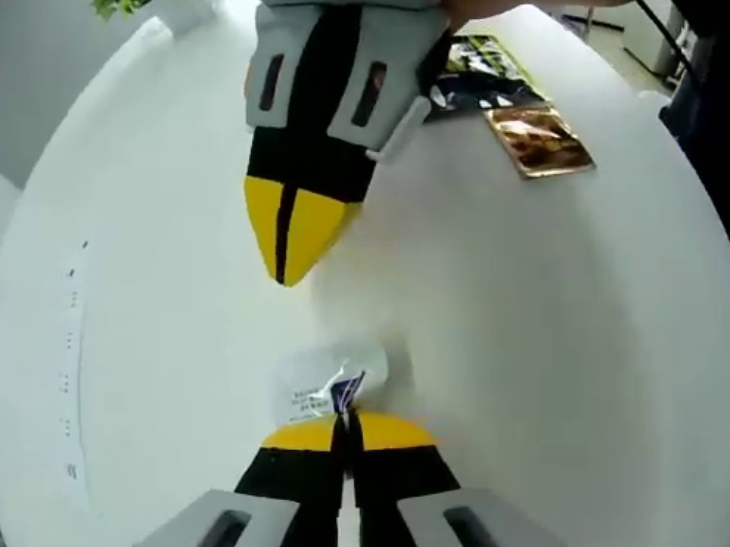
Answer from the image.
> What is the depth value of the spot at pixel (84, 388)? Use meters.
0.171 m.
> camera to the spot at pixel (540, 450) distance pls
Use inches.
4.6 in.
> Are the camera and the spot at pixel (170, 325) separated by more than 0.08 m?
Yes.
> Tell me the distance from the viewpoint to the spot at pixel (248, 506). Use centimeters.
5.1 cm.
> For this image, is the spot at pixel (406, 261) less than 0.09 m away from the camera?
No.
